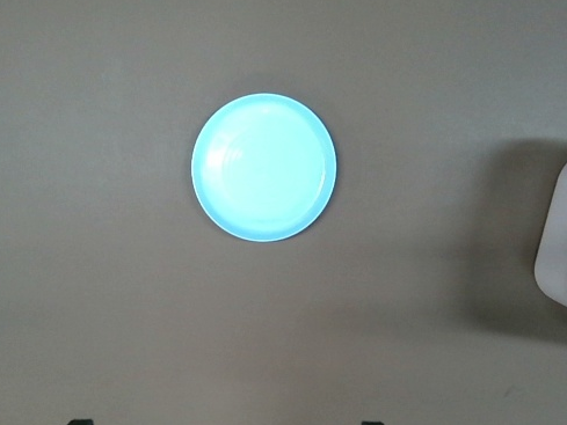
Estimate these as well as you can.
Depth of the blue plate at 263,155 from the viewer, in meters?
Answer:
0.575 meters
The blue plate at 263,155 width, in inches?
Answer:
7.2 inches
